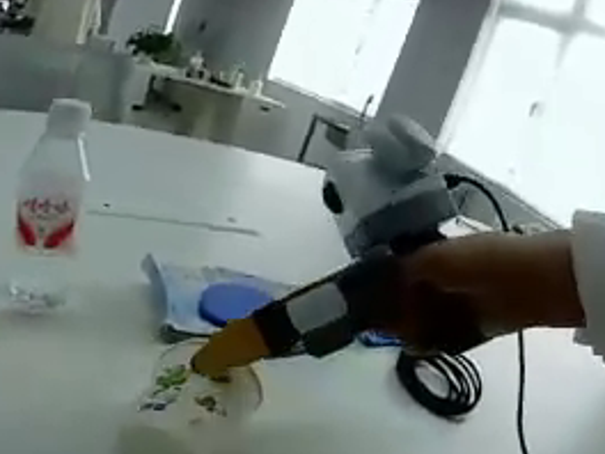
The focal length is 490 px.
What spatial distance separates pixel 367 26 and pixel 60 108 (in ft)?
12.960

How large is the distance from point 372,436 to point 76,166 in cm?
32.4

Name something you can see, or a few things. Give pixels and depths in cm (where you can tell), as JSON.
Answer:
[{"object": "coiled black cable", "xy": [443, 384]}, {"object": "white paper cup", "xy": [182, 432], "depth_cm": 24.3}, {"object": "clear water bottle", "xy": [49, 209]}, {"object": "blue wipes pack", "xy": [214, 292], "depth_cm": 48.1}]

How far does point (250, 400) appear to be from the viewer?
0.294 metres

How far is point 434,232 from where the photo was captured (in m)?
0.295

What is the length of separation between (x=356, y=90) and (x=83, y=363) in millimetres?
3793

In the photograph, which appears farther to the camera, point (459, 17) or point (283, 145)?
point (283, 145)

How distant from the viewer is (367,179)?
0.291 meters

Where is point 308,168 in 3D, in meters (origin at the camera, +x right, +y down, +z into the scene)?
(0.019, -0.174, 1.432)

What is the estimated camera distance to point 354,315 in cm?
26.6

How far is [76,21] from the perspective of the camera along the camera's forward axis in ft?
8.101

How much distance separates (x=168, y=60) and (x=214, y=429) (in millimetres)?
3852

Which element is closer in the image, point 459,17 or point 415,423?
point 415,423

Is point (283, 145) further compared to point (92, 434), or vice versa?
point (283, 145)

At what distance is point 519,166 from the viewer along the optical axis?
259.7 cm

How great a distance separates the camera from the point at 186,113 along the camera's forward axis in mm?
4157

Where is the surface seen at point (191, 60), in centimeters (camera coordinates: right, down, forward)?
(-80.2, -131.6, 354.6)

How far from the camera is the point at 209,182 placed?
89.7cm
